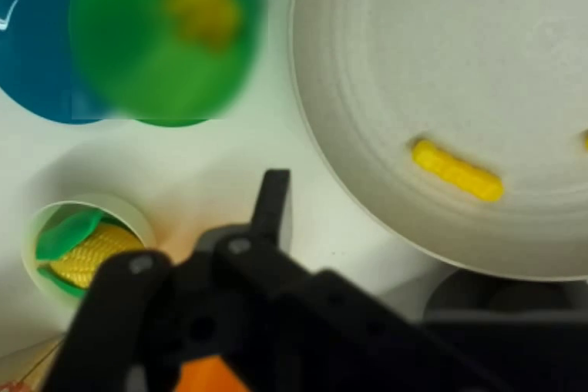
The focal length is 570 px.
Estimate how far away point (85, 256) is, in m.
0.310
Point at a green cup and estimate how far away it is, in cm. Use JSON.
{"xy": [166, 78], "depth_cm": 26.3}
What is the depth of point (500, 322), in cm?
9.6
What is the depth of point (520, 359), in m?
0.087
